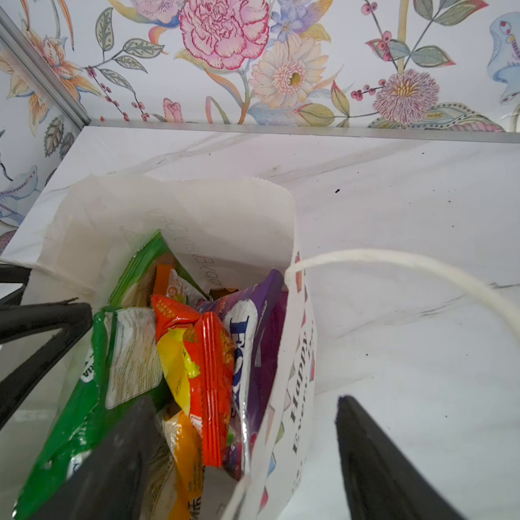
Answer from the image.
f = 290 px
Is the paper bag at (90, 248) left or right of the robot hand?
left
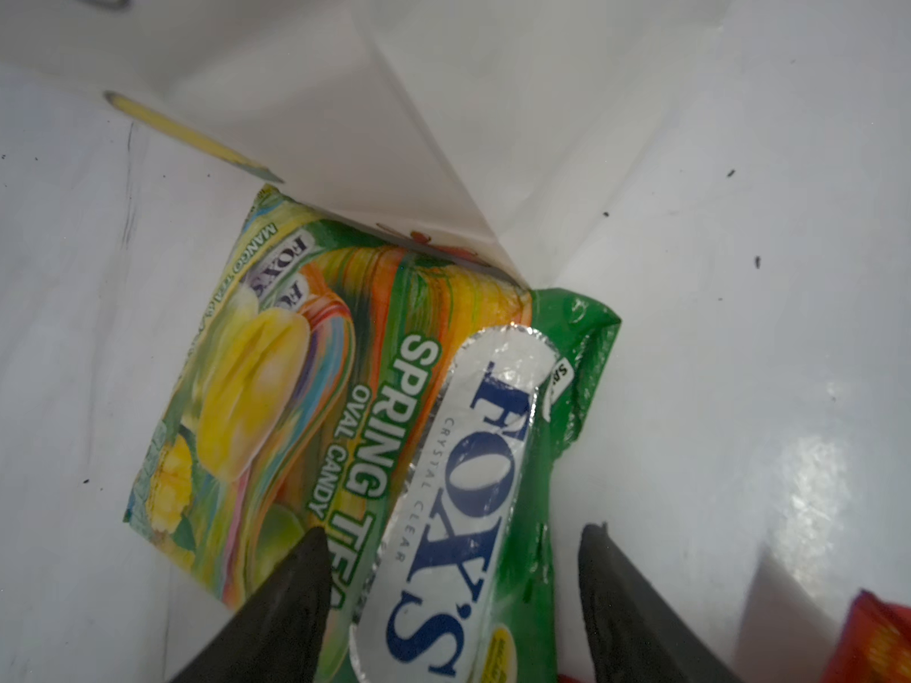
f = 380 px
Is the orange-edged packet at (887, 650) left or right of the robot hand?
right
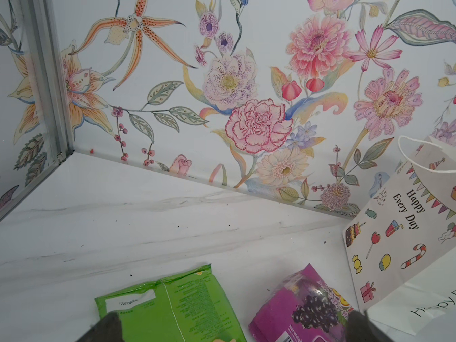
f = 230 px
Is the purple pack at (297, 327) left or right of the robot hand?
right
